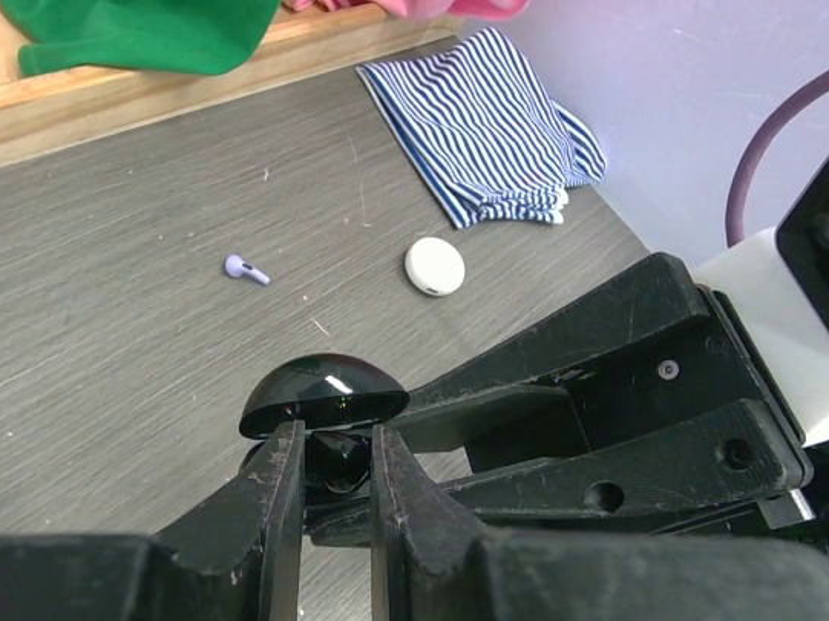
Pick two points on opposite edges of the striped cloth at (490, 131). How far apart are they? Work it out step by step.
Physical size ≈ 20.5 cm
Endpoints: (439, 54), (551, 222)
Size in the image = √((551 − 439)² + (222 − 54)²) = 202 px
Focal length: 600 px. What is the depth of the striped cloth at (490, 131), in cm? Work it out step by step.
Depth = focal length × physical size ÷ size in the image = 600 × 20.5 ÷ 202 = 60.9 cm
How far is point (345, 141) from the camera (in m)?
0.518
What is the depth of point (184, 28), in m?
0.417
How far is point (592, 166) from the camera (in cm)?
65.7
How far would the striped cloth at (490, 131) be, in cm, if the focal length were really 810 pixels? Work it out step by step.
Depth = focal length × physical size ÷ size in the image = 810 × 20.5 ÷ 202 = 82.2 cm
